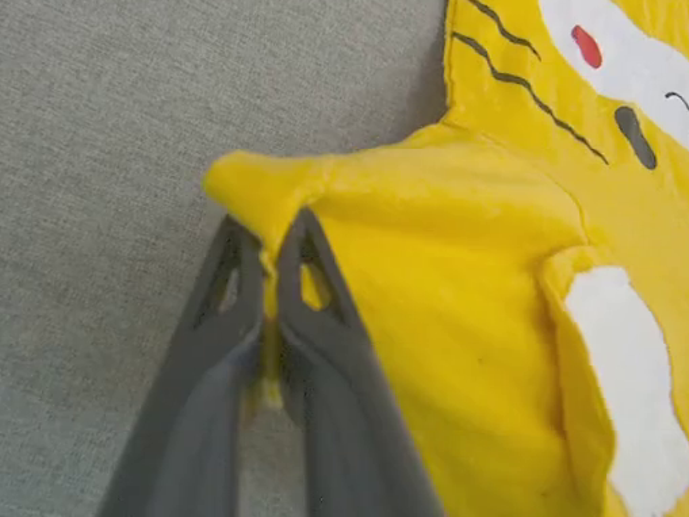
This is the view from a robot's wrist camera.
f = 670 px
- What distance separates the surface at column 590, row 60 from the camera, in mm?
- Approx. 332mm
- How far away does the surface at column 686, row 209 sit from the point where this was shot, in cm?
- Approx. 34.2cm
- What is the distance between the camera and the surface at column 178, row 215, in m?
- Approx. 0.205m
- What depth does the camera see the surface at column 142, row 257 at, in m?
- Approx. 0.197m
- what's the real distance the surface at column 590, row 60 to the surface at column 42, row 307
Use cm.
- Approx. 27.9cm
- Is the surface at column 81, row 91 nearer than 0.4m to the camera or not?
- Yes
